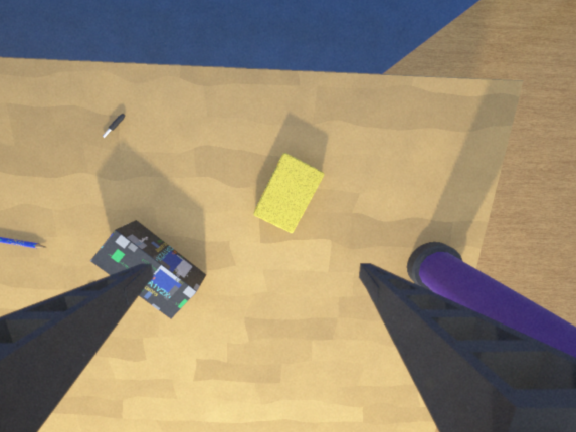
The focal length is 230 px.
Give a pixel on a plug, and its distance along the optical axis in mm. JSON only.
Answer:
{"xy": [115, 124], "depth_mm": 335}

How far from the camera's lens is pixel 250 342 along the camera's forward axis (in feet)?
1.517

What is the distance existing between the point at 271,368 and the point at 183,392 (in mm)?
196

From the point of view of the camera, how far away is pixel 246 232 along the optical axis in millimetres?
402

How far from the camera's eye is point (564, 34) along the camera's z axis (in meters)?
0.965

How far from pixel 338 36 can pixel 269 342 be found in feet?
2.486

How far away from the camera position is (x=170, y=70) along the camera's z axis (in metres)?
0.326

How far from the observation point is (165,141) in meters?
0.353

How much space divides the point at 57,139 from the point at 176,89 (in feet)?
0.692

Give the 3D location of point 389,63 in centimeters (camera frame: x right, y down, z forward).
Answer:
(33.3, -51.3, 75.9)

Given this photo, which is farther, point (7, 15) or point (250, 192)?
point (7, 15)

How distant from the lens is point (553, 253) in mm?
1234

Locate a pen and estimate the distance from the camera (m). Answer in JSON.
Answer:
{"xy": [9, 241], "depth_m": 0.372}

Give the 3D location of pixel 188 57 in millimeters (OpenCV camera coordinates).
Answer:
(-347, -544, 736)

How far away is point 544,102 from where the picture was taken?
1033 millimetres

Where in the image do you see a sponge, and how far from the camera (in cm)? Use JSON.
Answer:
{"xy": [289, 193], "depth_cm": 36.2}

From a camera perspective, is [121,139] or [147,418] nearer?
[121,139]

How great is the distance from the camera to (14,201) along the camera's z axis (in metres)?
0.363

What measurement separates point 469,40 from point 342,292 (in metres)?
1.193

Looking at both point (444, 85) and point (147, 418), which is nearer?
point (444, 85)

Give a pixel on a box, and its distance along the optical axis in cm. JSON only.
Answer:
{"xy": [164, 259], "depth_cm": 36.4}
